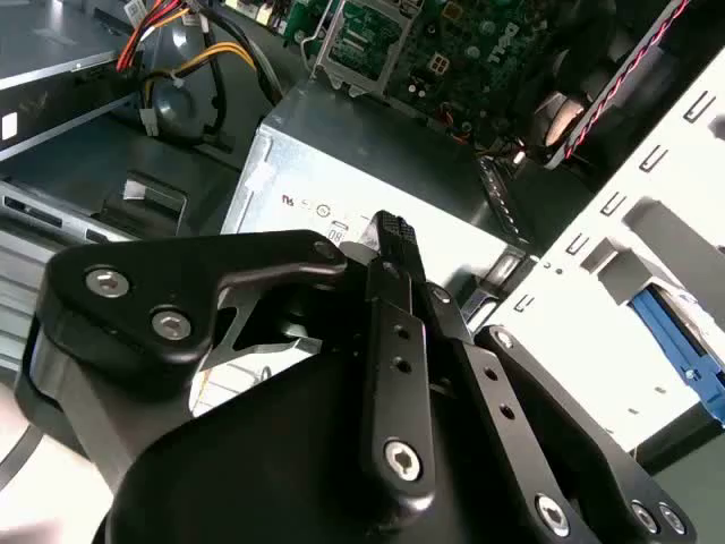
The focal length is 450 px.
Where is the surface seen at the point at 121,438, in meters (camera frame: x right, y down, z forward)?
(-0.035, 0.025, 0.065)

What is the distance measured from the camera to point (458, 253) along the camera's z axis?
220 millimetres

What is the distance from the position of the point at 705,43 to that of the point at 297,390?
0.627 feet

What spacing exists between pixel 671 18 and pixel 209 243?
0.175m

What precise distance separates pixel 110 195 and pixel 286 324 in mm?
151

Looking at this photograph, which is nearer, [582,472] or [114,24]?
[582,472]

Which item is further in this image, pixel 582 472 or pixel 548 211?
pixel 548 211

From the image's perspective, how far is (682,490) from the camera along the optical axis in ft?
5.656

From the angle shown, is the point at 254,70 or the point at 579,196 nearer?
the point at 579,196

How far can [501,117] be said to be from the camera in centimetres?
31.4

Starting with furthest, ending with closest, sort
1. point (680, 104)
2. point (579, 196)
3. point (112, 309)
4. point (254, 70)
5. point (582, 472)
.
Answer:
1. point (254, 70)
2. point (579, 196)
3. point (680, 104)
4. point (582, 472)
5. point (112, 309)

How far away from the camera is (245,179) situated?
0.205m

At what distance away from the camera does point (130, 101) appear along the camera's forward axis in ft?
1.063

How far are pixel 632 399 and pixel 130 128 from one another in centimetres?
56.2

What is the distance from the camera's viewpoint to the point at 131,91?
31.3cm

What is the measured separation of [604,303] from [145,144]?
16.63 inches

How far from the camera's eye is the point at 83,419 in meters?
0.073

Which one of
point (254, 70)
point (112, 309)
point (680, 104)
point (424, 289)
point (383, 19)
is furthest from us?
point (254, 70)

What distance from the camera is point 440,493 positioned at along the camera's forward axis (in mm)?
70

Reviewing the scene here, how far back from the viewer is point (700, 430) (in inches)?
65.90

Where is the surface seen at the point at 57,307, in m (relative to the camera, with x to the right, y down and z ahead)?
(-0.046, 0.006, 0.067)

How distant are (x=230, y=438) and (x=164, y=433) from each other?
1.2cm

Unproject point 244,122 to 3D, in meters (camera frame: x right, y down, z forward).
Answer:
(-0.088, -0.110, 0.335)
